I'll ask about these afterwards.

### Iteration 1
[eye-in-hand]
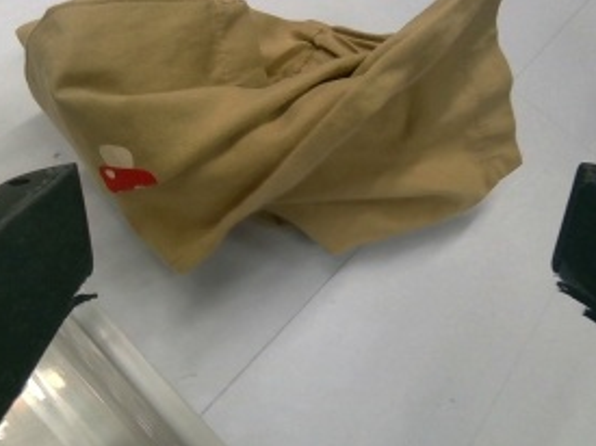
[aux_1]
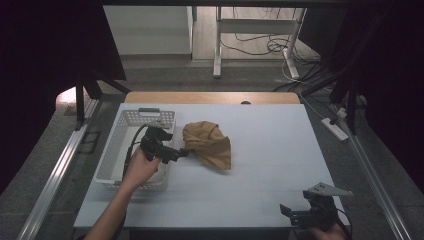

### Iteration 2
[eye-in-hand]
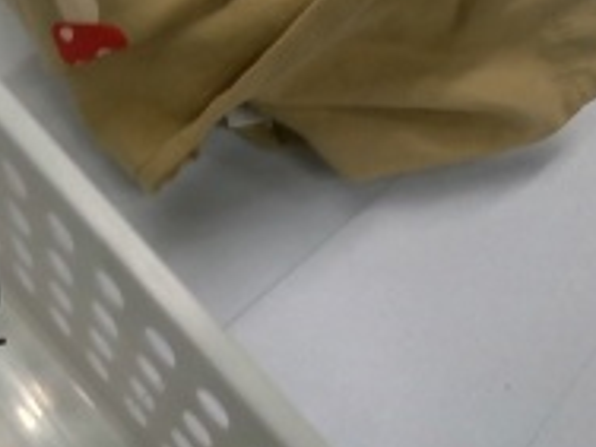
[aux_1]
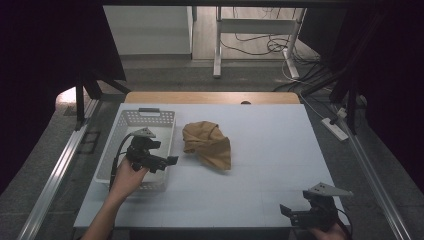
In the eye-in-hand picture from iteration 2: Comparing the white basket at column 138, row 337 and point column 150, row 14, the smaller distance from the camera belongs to the white basket at column 138, row 337.
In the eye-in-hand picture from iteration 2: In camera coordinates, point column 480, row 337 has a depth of 231 mm.
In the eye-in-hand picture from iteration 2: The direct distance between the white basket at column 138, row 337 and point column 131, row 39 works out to 78 mm.
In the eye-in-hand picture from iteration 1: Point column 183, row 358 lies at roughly 187 mm from the camera.
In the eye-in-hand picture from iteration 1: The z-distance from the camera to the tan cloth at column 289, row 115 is 164 mm.
